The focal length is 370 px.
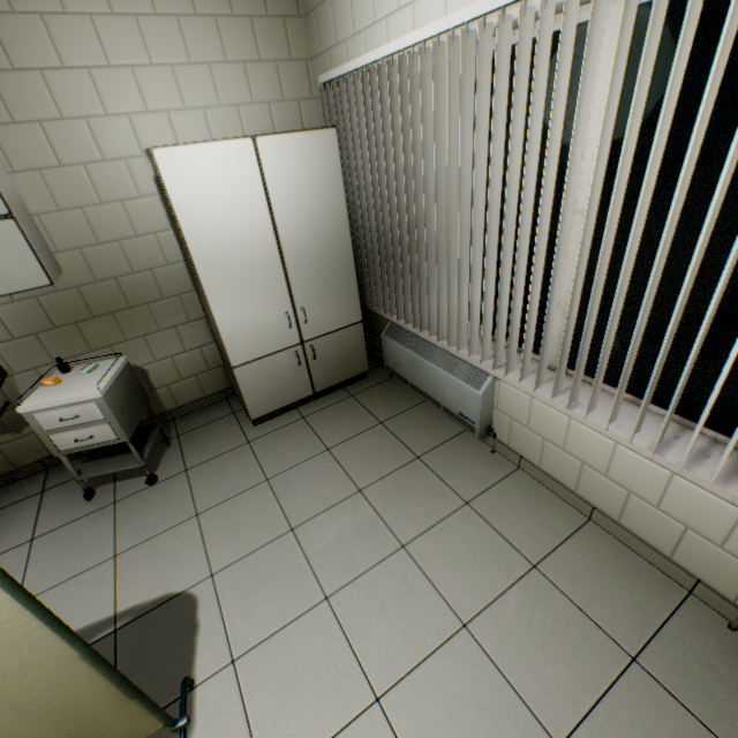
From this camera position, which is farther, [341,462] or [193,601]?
[341,462]

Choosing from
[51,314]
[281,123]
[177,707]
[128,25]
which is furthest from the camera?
[281,123]

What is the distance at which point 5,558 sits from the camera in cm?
239

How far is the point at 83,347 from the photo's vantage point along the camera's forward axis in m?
2.89

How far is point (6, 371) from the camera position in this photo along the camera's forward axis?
8.57 feet

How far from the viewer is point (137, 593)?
210 centimetres

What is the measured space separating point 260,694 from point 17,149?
3.35 metres

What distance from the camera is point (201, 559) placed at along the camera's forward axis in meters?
2.23

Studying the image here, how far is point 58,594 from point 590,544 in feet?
10.0

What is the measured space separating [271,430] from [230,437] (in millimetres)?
357

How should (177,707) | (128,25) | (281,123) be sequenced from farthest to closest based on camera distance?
1. (281,123)
2. (128,25)
3. (177,707)

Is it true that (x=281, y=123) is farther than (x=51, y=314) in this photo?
Yes

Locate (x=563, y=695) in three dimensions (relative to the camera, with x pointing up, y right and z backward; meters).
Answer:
(-1.35, 0.80, -1.52)

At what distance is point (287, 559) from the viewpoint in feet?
7.10

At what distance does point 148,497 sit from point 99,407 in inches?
30.1

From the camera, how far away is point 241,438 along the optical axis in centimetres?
313

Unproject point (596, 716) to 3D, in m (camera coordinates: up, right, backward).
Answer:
(-1.37, 0.90, -1.46)

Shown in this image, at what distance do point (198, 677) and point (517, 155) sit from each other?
282cm

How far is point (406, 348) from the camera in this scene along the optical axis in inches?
120

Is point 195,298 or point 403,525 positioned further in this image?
point 195,298

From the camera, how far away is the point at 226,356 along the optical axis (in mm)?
2846

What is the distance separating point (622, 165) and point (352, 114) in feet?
6.24

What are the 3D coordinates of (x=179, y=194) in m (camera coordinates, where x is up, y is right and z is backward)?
(1.07, -1.16, -2.25)
